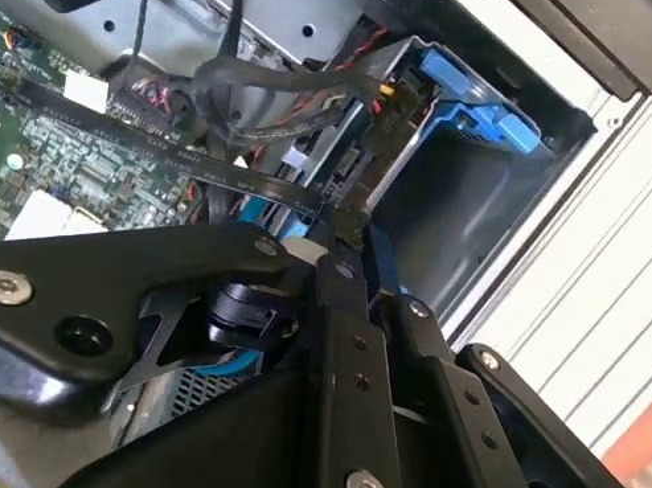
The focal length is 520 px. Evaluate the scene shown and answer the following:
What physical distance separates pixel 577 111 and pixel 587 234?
0.744 ft

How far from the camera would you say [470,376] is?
0.321 feet

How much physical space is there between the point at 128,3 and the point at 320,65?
135 millimetres

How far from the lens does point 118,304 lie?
0.076m

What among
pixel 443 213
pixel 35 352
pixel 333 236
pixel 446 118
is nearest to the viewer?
pixel 35 352

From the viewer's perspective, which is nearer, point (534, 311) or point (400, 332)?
point (400, 332)

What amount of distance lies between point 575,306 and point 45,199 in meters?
0.363

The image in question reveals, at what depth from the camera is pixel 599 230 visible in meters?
0.372

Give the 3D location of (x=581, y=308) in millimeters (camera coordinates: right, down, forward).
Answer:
(192, 49, 386)

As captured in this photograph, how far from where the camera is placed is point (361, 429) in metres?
0.073

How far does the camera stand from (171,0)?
11.45 inches

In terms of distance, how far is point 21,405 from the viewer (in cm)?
6.4

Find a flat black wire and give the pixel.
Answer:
(242, 179)

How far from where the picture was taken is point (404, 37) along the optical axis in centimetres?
19.7

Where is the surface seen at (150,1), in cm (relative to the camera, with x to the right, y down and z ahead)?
(-9.6, -13.2, 29.0)

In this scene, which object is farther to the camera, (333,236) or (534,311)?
(534,311)

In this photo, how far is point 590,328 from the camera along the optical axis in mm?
392

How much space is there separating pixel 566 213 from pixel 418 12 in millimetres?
240
